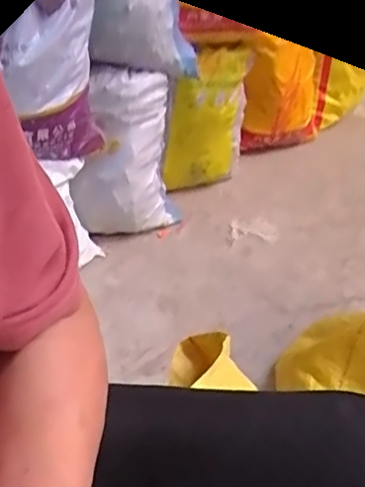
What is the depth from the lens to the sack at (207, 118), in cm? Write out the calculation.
Opposite edges: (217, 47), (196, 187)
Real size parallel to the image plane ≈ 28.2 cm
Apparent size = √((217 − 196)² + (187 − 47)²) = 142 px
Focal length ≈ 570 px
Depth = focal length × real size / apparent size = 570 × 28.2 / 142 = 113.2 cm
